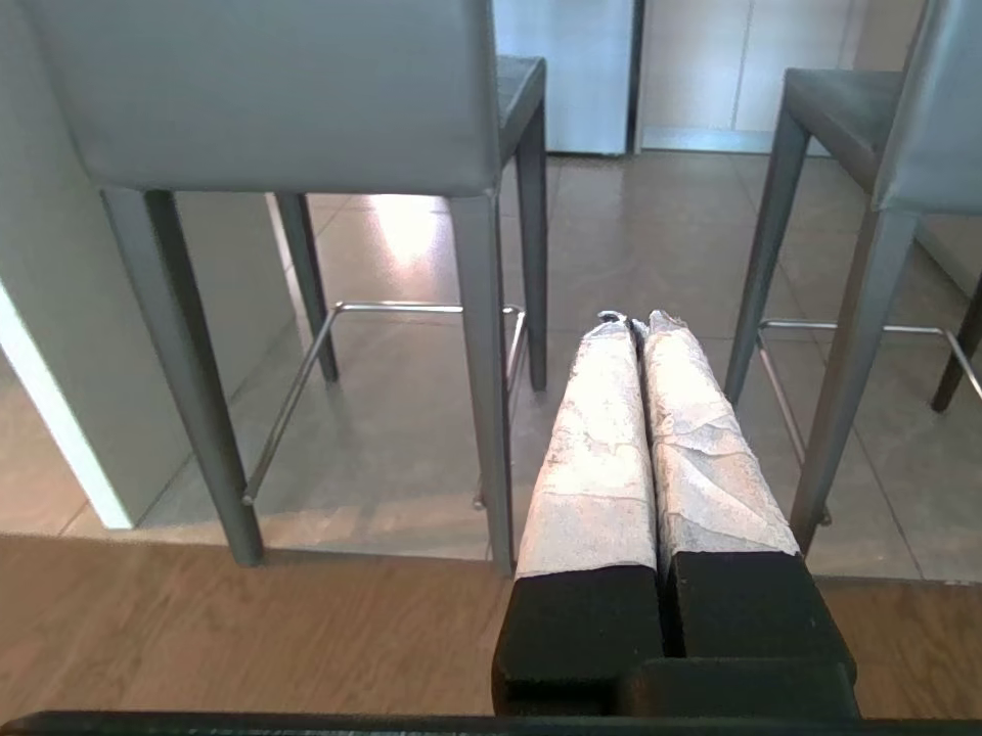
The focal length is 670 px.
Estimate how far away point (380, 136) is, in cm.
58.2
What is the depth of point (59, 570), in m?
0.907
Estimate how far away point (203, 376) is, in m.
0.750
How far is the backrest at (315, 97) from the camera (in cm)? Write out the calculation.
Actual size ≈ 37.2 cm
Opposite edges: (59, 97), (496, 97)
Size in pixels = 496 − 59 = 437 px
Distance = focal length × actual size / size in pixels = 670 × 37.2 / 437 = 57.0 cm
